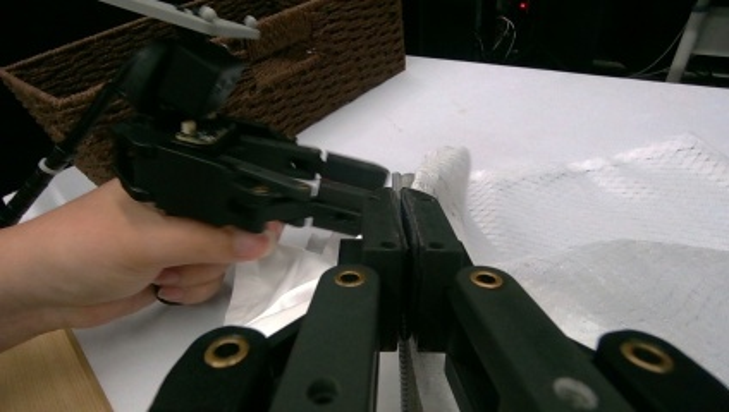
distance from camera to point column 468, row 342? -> Roughly 6.7 centimetres.
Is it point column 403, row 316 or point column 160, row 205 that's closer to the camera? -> It looks like point column 403, row 316 is nearer.
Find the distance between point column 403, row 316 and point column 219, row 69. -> My estimate is 13.9 centimetres.
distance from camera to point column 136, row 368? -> I'd say 22.7 centimetres.
